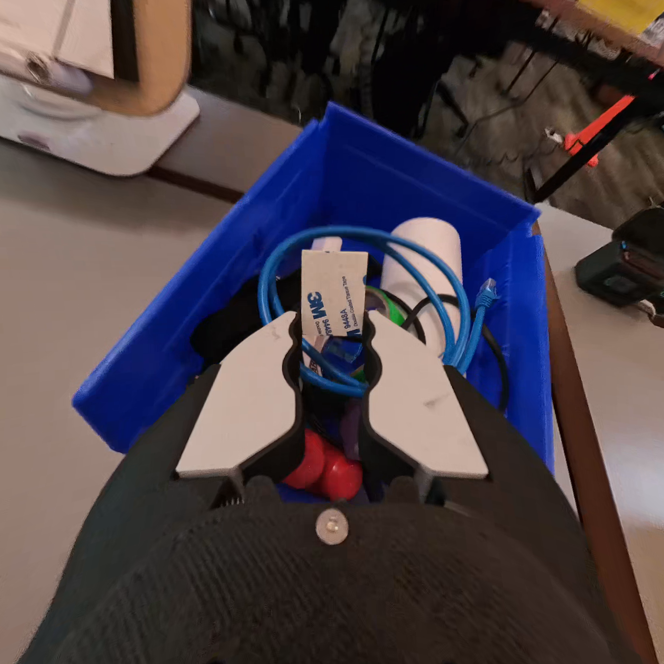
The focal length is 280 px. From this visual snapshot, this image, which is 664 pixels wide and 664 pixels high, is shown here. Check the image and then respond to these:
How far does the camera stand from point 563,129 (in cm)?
254.1

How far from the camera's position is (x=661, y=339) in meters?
0.365

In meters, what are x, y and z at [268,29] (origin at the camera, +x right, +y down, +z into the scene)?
(-0.314, -1.488, 1.369)

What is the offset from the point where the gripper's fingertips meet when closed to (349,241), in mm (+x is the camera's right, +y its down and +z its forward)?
(19, -91, 159)

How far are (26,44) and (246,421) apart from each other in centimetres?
26.8

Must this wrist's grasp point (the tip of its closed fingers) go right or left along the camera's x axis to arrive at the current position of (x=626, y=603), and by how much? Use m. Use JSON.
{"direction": "right", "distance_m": 0.225}

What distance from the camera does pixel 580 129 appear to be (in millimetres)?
2661

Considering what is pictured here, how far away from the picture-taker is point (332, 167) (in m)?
0.275

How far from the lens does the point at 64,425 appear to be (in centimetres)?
18.2

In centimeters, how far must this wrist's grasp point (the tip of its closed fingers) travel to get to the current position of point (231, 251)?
8.0

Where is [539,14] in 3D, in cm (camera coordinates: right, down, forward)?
(75.0, -114.8, 100.5)

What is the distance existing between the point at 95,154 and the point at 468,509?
1.299 ft

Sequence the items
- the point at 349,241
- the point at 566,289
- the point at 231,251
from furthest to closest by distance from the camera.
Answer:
the point at 566,289, the point at 349,241, the point at 231,251

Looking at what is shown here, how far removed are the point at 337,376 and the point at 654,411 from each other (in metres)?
0.387

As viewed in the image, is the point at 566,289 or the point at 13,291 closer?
the point at 13,291

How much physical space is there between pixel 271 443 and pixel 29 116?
16.54 inches

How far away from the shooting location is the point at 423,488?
0.064 meters

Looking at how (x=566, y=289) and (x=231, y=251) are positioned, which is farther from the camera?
(x=566, y=289)

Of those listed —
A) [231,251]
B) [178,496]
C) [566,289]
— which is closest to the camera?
[178,496]

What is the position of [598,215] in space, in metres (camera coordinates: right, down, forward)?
(1.923, -0.843, 2.013)

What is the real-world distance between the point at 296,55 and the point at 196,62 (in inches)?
24.16

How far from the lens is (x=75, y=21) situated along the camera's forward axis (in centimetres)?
16.3

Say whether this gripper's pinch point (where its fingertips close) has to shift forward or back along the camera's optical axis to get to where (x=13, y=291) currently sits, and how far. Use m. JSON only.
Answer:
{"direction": "forward", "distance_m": 0.063}

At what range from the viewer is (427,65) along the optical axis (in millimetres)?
1373

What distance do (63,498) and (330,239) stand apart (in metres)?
0.247

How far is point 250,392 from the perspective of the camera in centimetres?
8.2
